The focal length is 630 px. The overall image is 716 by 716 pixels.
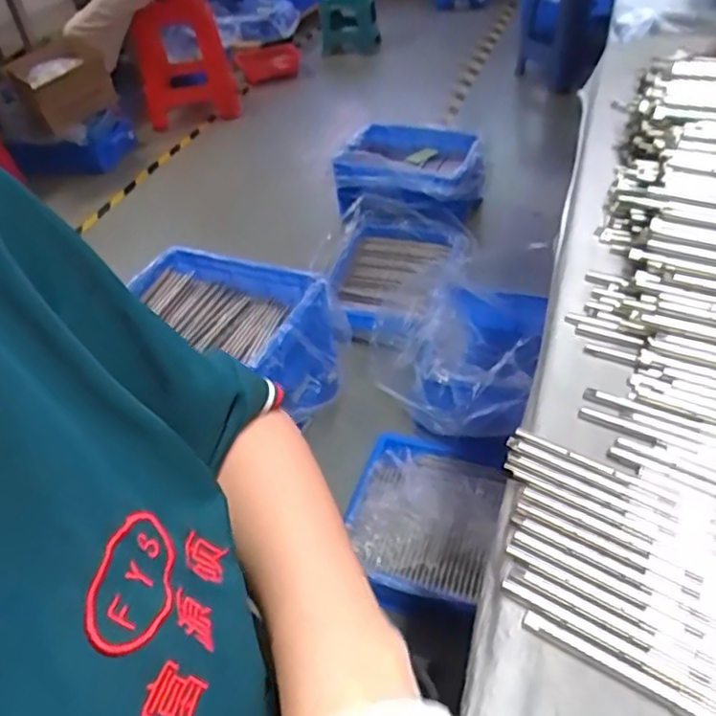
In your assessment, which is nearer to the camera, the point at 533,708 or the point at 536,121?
the point at 533,708

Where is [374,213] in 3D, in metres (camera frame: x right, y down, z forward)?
(0.045, -0.391, 1.711)

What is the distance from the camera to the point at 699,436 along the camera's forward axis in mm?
397

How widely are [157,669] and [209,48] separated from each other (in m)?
2.38

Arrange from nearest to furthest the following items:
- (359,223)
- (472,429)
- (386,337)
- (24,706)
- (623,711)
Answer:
(24,706), (623,711), (472,429), (386,337), (359,223)

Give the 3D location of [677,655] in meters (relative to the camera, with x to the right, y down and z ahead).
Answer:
(0.154, 0.144, 0.304)

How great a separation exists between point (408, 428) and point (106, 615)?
109.3 cm

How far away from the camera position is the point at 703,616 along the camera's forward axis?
1.037ft

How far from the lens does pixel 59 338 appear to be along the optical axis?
0.724ft

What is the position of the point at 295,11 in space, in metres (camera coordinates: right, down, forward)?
(-0.241, -1.329, 2.419)

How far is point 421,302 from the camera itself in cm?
145.7

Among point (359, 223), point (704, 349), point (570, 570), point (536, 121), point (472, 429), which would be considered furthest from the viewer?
point (536, 121)

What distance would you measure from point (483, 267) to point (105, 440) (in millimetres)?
1207

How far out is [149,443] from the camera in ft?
0.78

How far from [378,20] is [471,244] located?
134.5 cm

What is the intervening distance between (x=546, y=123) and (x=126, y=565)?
209.2 cm

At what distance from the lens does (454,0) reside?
7.166 feet

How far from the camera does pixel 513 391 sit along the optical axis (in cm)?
115.6

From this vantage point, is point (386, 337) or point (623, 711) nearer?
point (623, 711)

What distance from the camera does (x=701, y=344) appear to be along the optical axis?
17.16 inches

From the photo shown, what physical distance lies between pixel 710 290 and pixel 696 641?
250 millimetres

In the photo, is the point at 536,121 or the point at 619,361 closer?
the point at 619,361

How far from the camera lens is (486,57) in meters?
2.25
